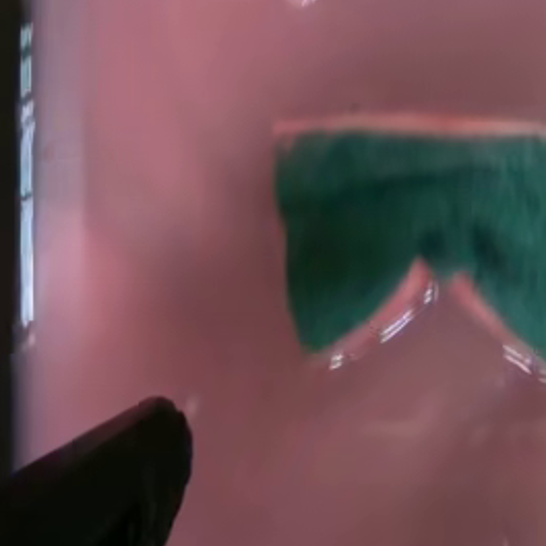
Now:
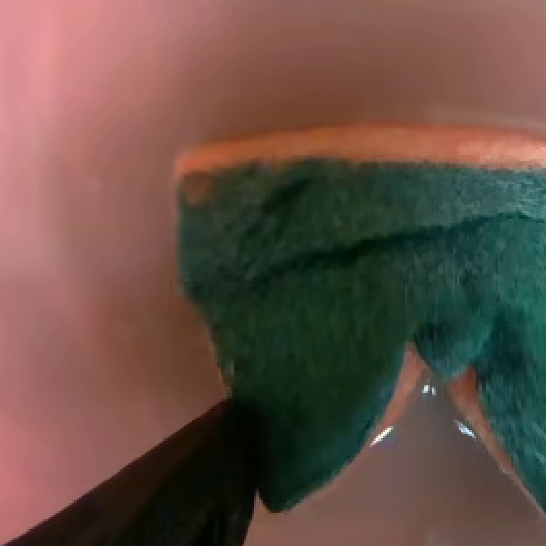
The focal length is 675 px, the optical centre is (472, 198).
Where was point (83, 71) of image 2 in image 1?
[210, 67]
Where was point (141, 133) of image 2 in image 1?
[247, 104]
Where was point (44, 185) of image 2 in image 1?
[186, 141]
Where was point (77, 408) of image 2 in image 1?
[207, 289]
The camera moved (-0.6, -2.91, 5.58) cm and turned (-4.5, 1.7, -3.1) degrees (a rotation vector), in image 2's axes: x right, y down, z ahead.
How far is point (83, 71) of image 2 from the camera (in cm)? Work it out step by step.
Match in image 1: (210, 67)
Lens distortion: small
Without the rotation = (210, 67) rotated by (4.5, -1.7, 3.1) degrees = (190, -6)
Parallax in x = 190 − 83 = 107 px
Pixels from centre = 190 − 472 = -282 px
Depth = (focal length × move right − pixels from centre × move ahead) / parallax = (675 × (-0.6) − (-282) × 5.58) / 107 = (-405 − (-1573.56)) / 107 = 1168.56 / 107 = 10.9 cm
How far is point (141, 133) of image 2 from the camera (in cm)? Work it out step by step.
Match in image 1: (247, 104)
Lens distortion: small
Without the rotation = (247, 104) rotated by (4.5, -1.7, 3.1) degrees = (228, 35)
Parallax in y = 35 − 133 = -98 px
Pixels from centre = 35 − 198 = -163 px
Depth = (focal length × move down − pixels from centre × move ahead) / parallax = (675 × (-2.91) − (-163) × 5.58) / (-98) = (-1964.25 − (-909.54)) / (-98) = -1054.71 / (-98) = 10.8 cm
